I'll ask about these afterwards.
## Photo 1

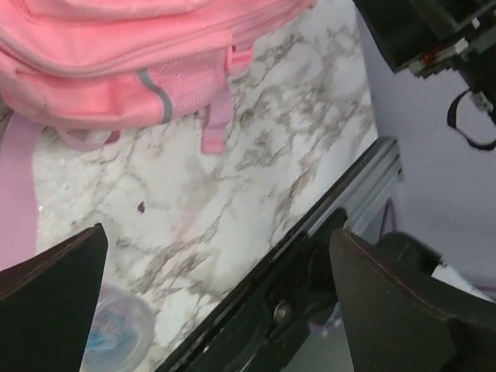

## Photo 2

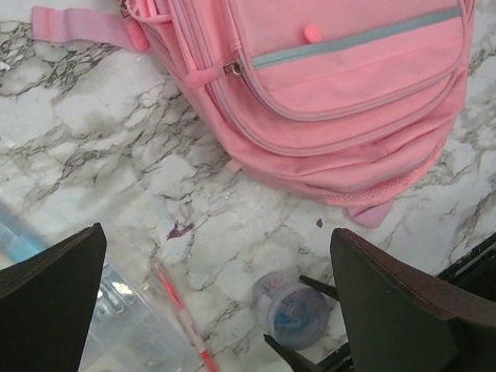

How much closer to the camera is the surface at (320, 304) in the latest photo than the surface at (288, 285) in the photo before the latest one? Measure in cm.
12.6 cm
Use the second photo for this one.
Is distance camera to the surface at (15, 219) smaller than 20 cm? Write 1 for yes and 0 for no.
0
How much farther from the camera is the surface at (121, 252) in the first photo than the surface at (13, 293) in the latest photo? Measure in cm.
25.0 cm
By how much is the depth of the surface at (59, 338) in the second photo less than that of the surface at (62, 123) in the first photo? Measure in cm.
13.2 cm
